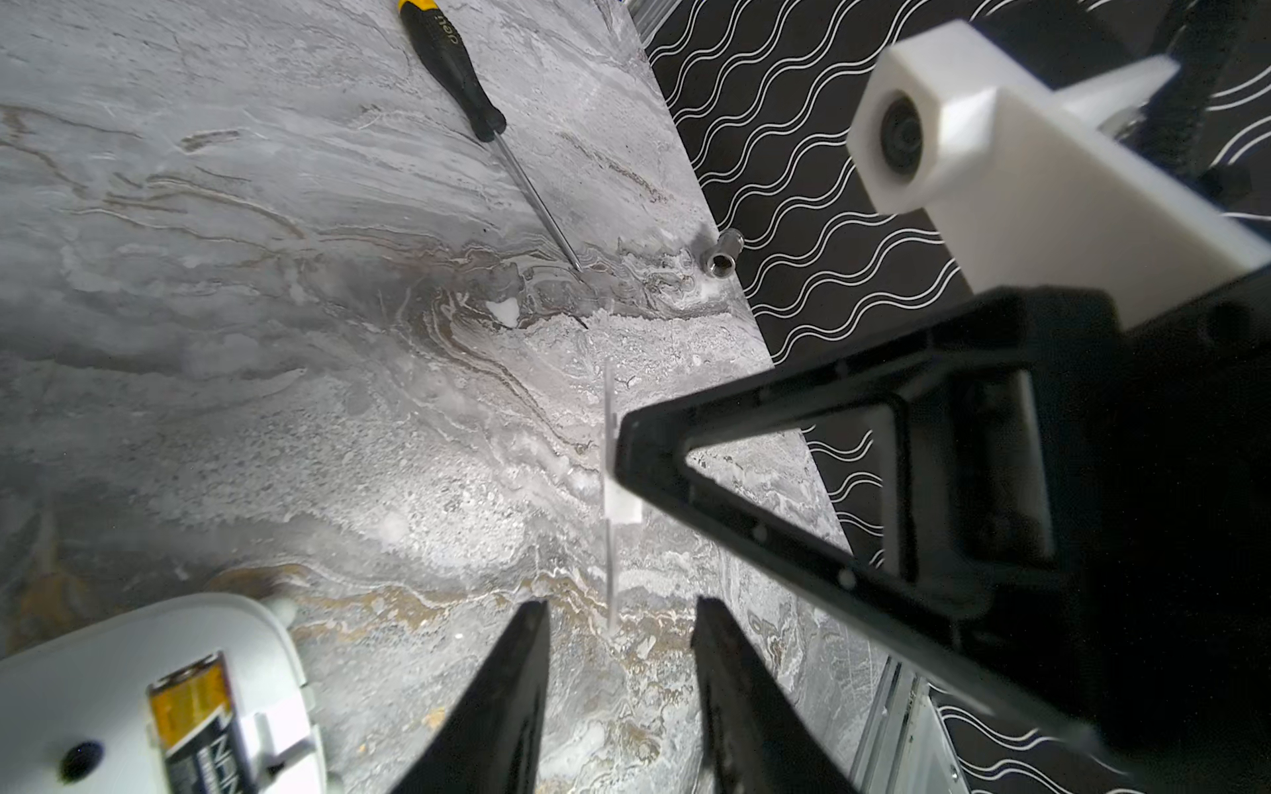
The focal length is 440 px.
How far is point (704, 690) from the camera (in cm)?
8.9
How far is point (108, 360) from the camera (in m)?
0.151
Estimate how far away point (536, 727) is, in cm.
8.6
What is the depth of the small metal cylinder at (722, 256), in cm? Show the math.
Physical size ≈ 4.7 cm
Endpoints: (708, 273), (741, 235)
Size in pixels = sqrt((741 - 708)^2 + (273 - 235)^2) = 50 px
Distance from the camera = focal length * physical size / size in pixels = 440 * 4.7 / 50 = 41.4 cm
